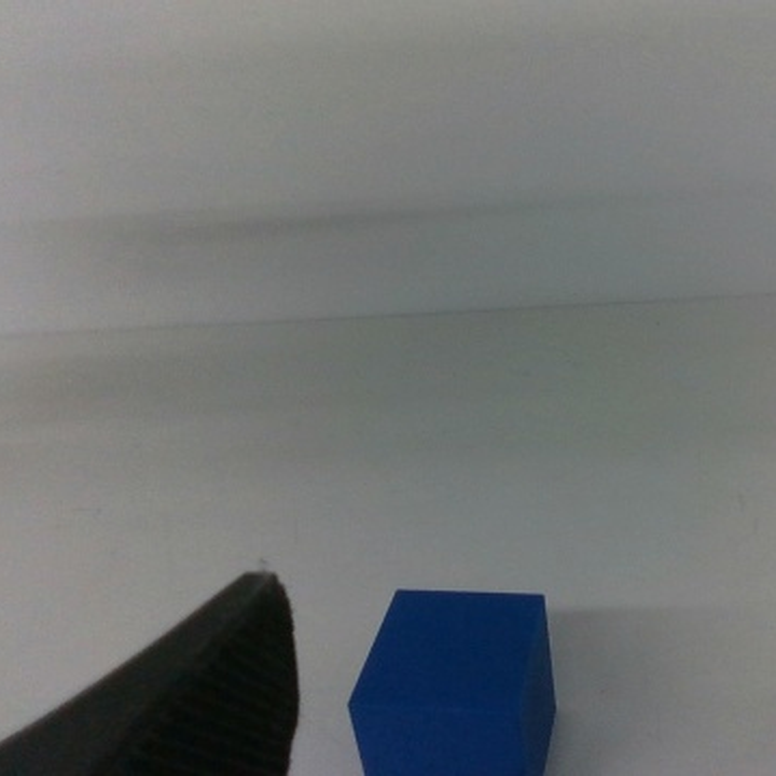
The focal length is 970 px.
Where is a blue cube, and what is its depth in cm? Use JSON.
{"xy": [449, 708], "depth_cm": 27.4}
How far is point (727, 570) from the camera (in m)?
0.391
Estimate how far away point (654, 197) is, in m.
0.597
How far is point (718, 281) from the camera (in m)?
0.622
